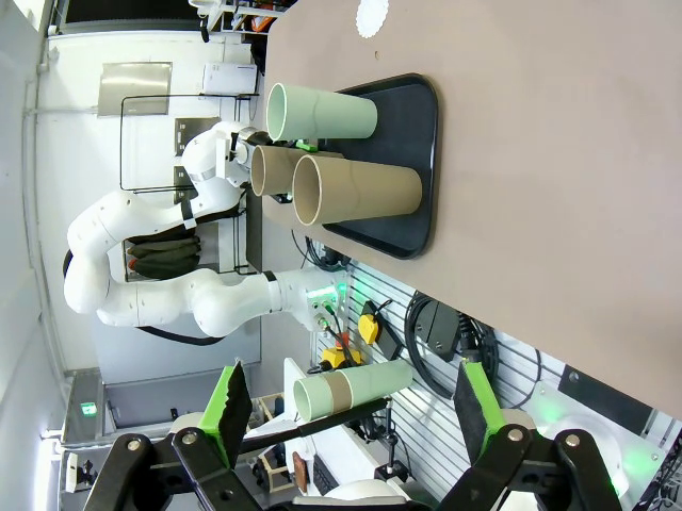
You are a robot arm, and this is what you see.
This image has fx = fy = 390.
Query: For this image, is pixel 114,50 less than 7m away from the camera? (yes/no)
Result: Yes.
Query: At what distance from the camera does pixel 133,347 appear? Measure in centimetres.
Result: 378.6cm.
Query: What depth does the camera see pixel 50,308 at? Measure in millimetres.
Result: 3639mm.
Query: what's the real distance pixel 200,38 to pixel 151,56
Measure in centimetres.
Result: 60.7cm.
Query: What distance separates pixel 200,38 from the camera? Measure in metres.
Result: 3.676m.
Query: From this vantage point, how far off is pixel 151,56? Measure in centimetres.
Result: 351.0cm.
